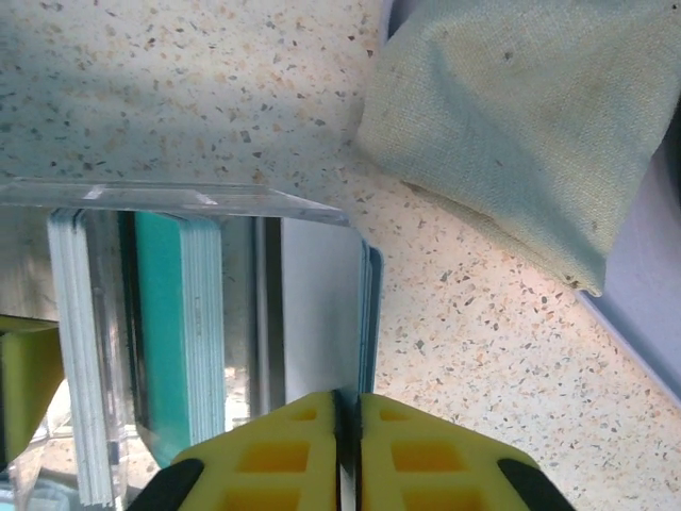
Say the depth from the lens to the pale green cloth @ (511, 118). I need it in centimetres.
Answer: 14.3
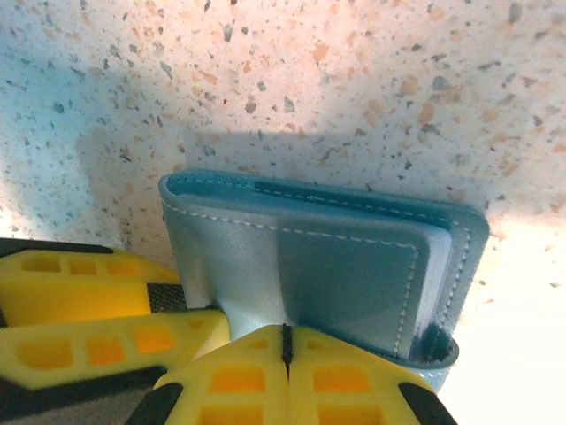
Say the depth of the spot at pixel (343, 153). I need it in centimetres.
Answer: 8.4
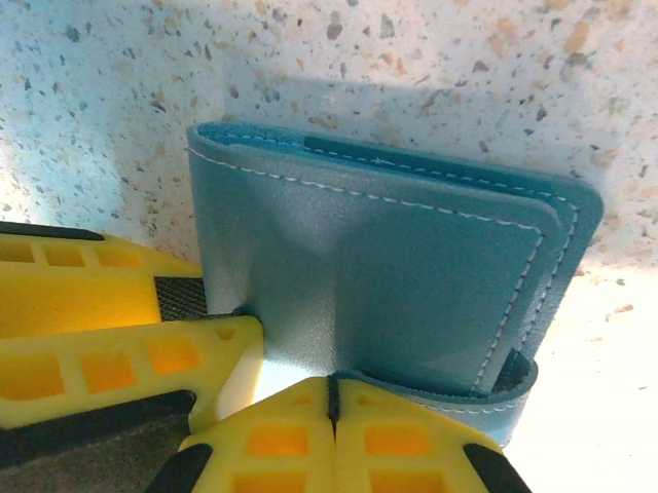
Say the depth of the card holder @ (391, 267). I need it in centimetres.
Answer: 7.5
